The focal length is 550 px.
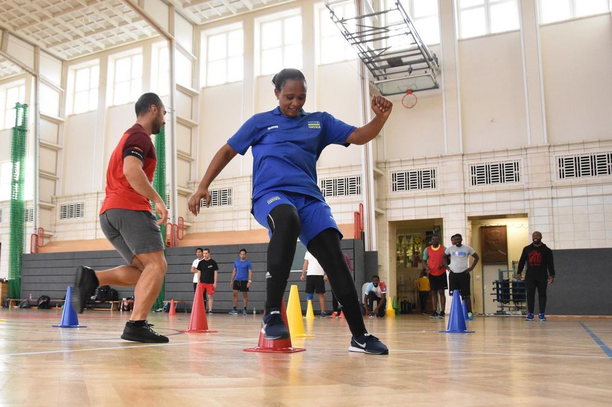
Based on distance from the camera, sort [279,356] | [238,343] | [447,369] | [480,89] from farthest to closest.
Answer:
1. [480,89]
2. [238,343]
3. [279,356]
4. [447,369]

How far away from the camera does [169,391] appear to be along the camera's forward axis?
1.46 meters

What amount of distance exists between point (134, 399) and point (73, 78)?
2224cm

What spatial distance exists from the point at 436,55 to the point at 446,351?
13.6 metres

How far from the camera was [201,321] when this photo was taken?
509 cm

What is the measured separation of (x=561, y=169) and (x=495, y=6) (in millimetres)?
4942

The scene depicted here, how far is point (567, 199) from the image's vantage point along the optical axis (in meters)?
13.8

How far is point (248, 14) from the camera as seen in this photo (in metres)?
18.2

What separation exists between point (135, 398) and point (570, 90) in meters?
15.0

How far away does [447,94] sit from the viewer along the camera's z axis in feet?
49.9

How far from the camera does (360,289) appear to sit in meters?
14.4

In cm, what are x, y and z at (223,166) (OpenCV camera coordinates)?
(-48, -22, 316)

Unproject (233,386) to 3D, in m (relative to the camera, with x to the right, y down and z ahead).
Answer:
(-0.21, 0.52, 1.56)

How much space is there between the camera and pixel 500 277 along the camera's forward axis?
1477 cm

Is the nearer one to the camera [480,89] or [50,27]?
[480,89]

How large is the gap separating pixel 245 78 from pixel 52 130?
26.6ft

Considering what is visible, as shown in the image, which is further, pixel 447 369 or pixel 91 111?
pixel 91 111

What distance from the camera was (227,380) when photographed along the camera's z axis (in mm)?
1695

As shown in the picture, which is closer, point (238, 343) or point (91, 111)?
point (238, 343)

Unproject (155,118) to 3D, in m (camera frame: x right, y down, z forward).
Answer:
(-1.10, -0.62, 4.01)

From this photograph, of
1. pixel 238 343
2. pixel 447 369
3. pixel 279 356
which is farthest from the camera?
pixel 238 343

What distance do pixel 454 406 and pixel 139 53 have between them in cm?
2057

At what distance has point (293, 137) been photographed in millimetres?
2982
